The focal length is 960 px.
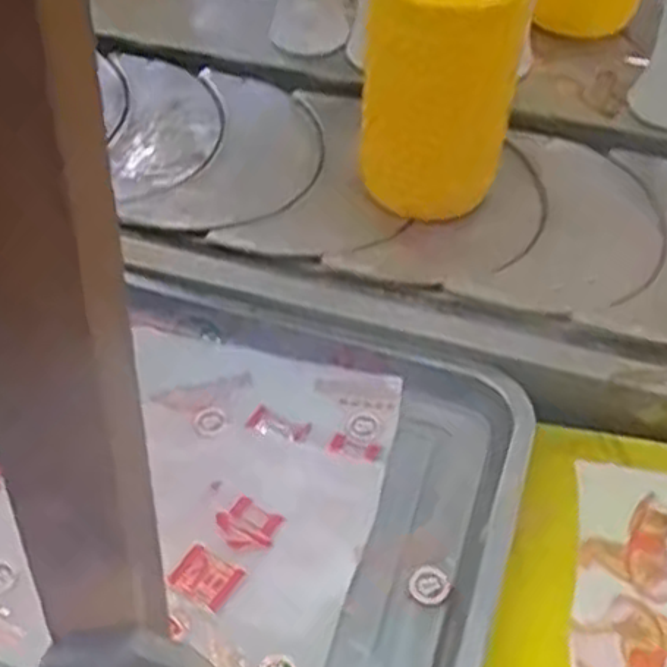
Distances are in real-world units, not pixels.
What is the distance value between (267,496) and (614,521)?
0.179 m

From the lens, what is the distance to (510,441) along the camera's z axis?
515mm

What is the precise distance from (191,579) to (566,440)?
213mm

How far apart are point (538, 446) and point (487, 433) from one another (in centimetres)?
2.7

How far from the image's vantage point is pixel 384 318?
57.4cm

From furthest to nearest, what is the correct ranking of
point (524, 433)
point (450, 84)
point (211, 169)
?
1. point (211, 169)
2. point (450, 84)
3. point (524, 433)

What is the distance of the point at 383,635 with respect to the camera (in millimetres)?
450

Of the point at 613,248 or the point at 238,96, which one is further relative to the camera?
the point at 238,96

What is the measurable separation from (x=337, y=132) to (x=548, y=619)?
1.243ft

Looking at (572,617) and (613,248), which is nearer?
(572,617)

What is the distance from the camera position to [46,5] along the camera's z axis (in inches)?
6.64

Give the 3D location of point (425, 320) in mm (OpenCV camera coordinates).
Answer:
(55, -8, 577)

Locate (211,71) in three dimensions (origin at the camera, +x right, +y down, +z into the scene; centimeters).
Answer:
(-9.5, -20.4, 75.0)

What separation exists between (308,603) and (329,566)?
0.023 m

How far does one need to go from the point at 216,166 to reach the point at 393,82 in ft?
0.513

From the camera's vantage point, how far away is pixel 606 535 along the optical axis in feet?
1.623

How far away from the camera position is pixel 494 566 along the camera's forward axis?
461 mm

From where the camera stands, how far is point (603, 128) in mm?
715

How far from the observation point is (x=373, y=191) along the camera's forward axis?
2.043 feet

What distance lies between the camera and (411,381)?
551 millimetres

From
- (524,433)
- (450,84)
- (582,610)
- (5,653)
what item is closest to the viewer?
(5,653)

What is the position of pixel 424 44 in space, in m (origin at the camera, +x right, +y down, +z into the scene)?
(0.050, -0.161, 0.548)
